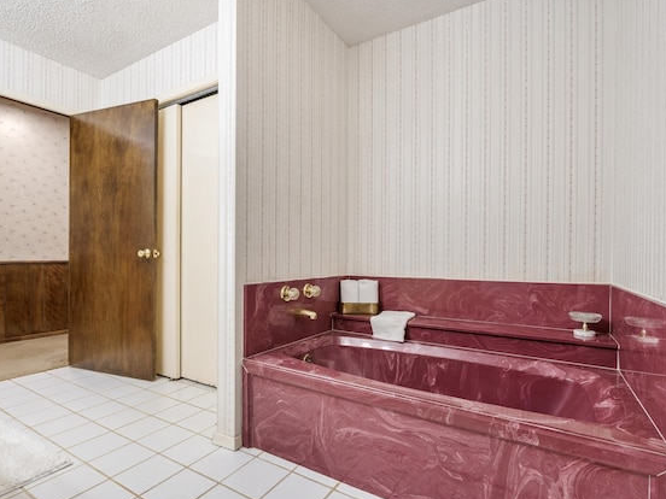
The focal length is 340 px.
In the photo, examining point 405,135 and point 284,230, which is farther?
point 405,135

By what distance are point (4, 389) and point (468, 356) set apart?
2946 millimetres

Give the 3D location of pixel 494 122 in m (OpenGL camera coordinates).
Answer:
(0.95, 0.75, -1.99)

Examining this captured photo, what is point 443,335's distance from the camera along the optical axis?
6.28ft

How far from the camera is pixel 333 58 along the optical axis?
7.79 feet

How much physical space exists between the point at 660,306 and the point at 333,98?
81.7 inches

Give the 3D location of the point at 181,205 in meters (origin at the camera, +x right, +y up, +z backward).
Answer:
(-1.11, 0.32, -2.57)

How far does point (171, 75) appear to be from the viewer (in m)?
2.74

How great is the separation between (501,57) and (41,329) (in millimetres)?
5015

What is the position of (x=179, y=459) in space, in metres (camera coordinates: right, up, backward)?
(-0.67, -0.92, -1.53)

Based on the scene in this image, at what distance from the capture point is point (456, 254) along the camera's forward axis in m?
2.10

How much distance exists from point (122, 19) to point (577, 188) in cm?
308

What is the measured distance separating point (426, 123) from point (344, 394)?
1735 mm

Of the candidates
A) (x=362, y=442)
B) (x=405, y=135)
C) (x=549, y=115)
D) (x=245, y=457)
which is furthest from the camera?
(x=405, y=135)

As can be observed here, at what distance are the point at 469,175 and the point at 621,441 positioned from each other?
1.52m

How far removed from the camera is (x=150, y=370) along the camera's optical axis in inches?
97.9

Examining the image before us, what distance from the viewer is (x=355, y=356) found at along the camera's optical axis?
201 centimetres

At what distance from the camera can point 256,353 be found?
1.72 metres

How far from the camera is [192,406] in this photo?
2.08 meters

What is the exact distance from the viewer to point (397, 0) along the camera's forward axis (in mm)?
2040

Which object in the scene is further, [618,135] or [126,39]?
[126,39]

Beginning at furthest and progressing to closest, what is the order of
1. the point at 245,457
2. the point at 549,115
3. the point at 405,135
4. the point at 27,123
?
the point at 27,123 > the point at 405,135 > the point at 549,115 > the point at 245,457

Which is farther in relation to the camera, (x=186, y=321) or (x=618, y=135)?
(x=186, y=321)
